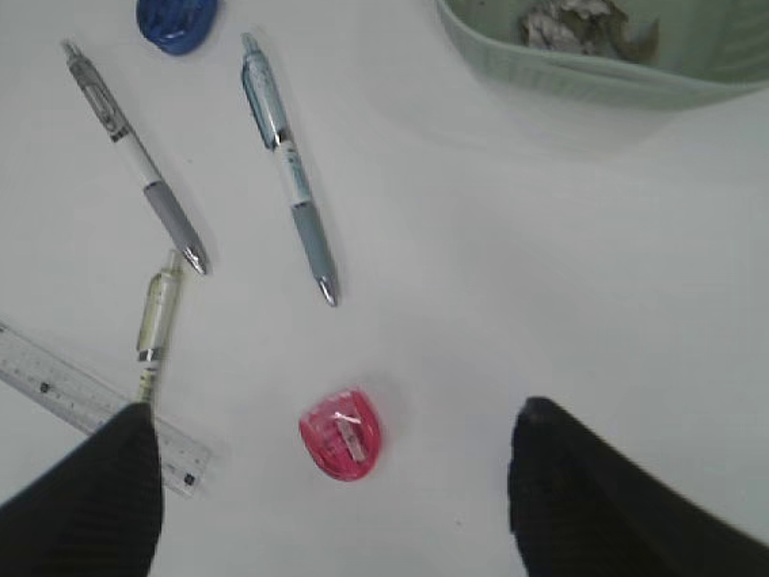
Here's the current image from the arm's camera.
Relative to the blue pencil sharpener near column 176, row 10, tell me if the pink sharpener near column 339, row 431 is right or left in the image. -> right
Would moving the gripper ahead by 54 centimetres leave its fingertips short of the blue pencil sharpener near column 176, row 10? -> no
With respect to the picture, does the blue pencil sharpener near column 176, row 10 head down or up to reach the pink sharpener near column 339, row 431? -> down
